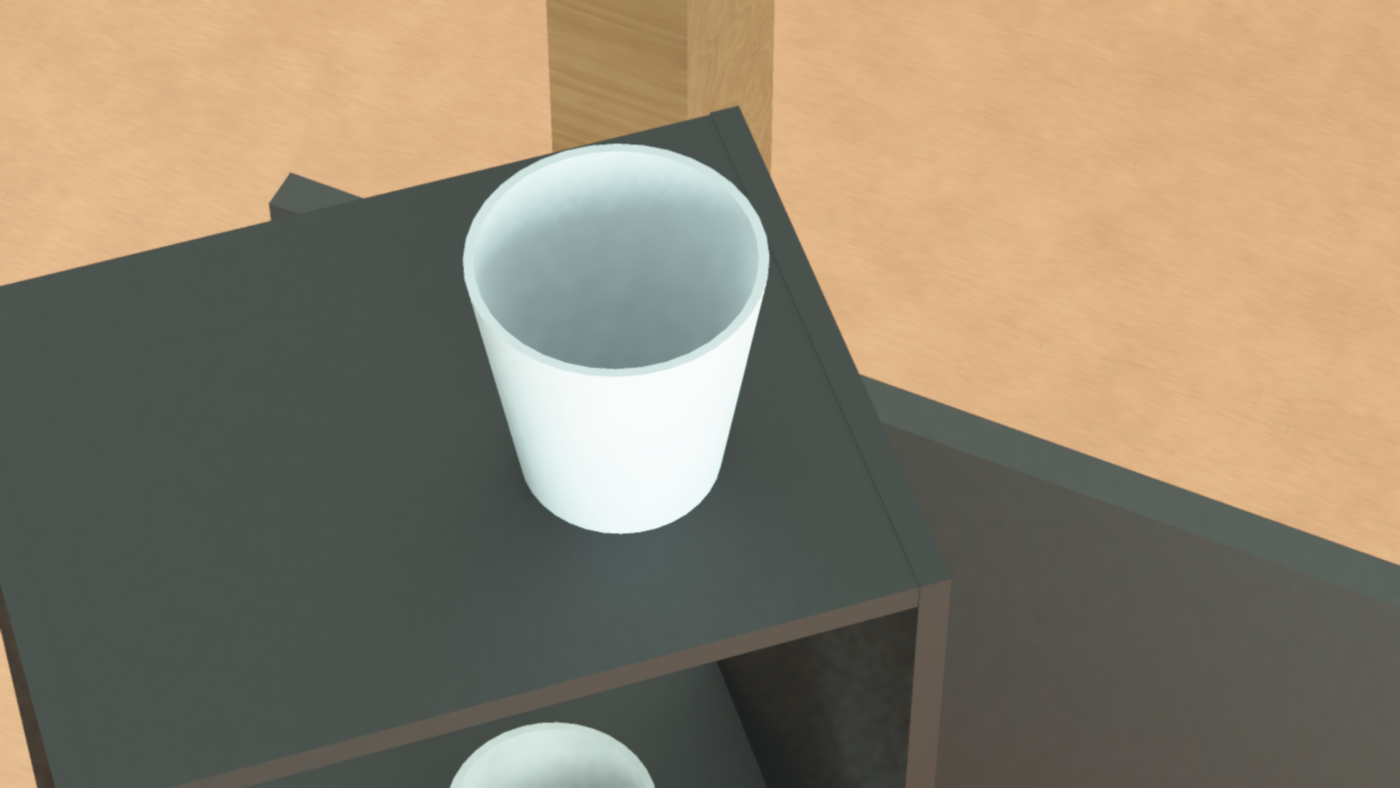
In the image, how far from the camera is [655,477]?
124.1 cm

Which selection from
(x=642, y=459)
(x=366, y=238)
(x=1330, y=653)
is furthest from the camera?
(x=1330, y=653)

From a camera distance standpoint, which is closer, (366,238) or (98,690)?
(98,690)

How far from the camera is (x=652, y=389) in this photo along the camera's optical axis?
1.195 meters

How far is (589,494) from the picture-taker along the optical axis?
1249mm

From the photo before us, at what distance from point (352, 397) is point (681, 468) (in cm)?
12.2

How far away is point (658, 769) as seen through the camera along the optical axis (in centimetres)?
158.2

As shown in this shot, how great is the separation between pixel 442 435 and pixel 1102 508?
46.4 centimetres

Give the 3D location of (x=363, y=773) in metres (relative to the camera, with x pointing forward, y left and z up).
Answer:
(1.581, 0.130, -0.147)

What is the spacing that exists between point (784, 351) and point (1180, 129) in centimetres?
193.3

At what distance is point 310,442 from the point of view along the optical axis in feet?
4.233

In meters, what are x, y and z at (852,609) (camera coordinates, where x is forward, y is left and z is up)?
(1.253, -0.047, -0.066)

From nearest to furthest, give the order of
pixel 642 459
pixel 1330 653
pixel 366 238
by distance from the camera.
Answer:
pixel 642 459 → pixel 366 238 → pixel 1330 653

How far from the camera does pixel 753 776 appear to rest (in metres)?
1.580

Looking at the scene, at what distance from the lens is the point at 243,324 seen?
1.320 m

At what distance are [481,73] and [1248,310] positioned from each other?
63.8cm

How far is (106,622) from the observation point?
1247 mm

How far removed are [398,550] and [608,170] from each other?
135mm

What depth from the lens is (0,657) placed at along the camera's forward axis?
2891mm

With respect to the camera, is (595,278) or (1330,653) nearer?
(595,278)

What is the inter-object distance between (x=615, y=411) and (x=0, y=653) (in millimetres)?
1764

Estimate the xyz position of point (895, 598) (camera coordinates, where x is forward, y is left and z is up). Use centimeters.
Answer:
(125.6, -6.0, -6.3)
